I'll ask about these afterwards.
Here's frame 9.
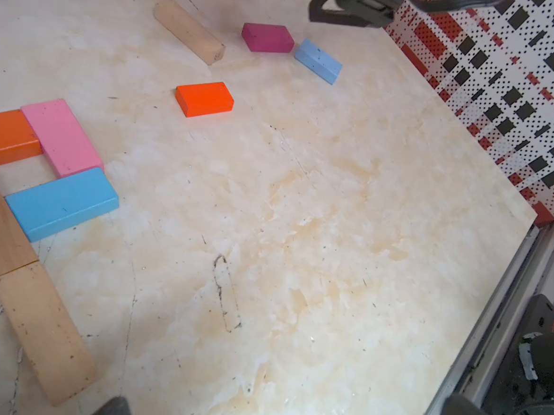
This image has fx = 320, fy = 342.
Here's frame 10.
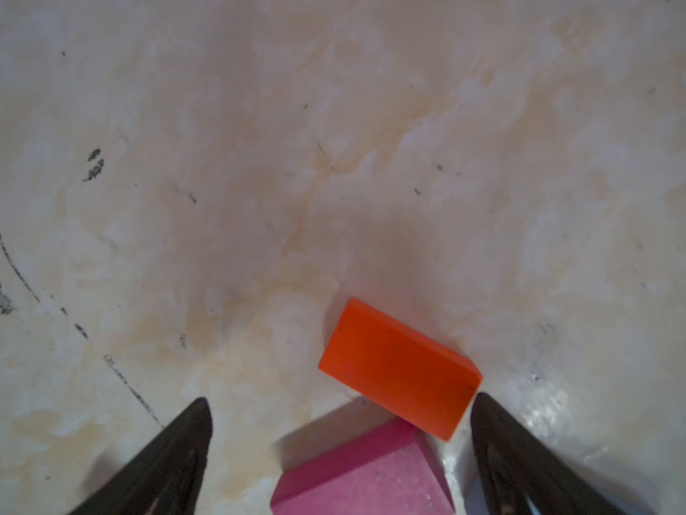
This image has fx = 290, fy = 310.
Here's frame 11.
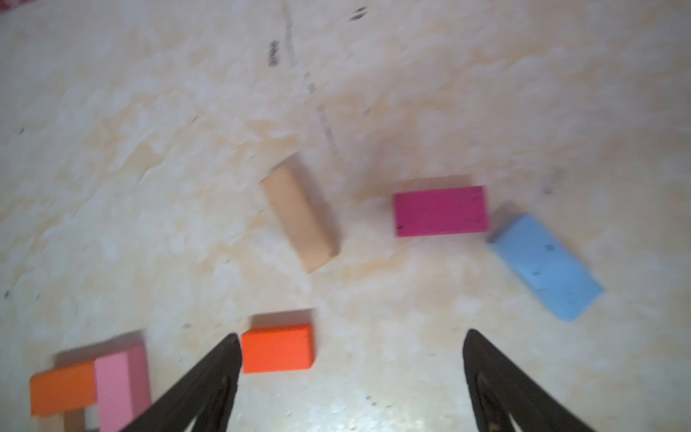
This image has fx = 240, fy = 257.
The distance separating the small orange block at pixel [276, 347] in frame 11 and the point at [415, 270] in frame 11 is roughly 11.0 cm.
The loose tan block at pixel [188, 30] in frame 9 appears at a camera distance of 35.0 cm.
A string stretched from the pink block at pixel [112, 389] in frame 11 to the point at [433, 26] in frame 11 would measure 35.6 cm.
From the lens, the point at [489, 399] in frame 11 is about 7.4 cm away.
